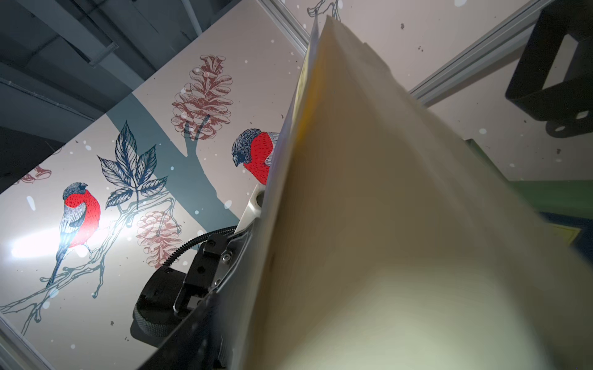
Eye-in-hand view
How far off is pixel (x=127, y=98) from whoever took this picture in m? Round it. Approx. 0.57 m
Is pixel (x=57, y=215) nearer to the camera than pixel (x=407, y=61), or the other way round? Pixel (x=407, y=61)
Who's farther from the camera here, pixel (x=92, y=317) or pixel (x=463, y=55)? Pixel (x=92, y=317)
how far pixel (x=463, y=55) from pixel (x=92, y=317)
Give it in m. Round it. Approx. 0.95 m
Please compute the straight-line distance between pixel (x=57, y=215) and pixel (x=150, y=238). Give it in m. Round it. Approx. 0.23 m
